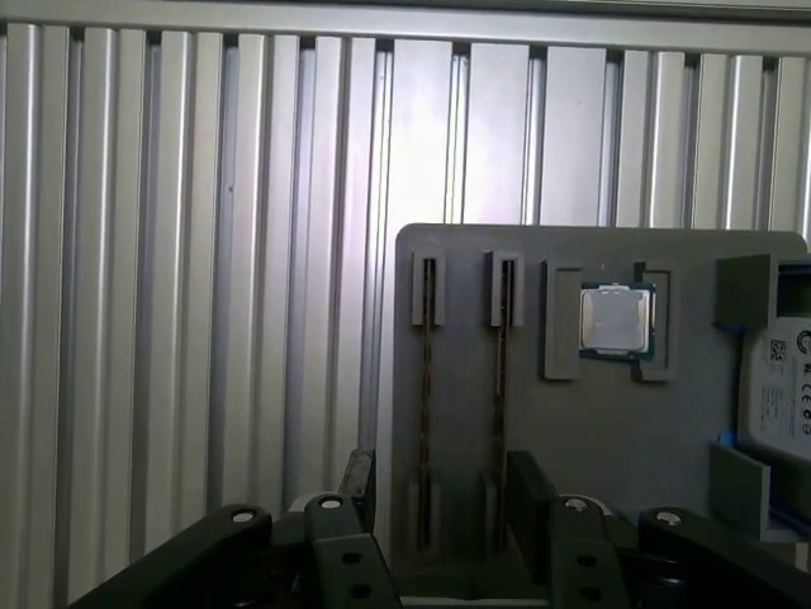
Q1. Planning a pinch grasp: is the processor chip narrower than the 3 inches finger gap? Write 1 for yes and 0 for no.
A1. 1

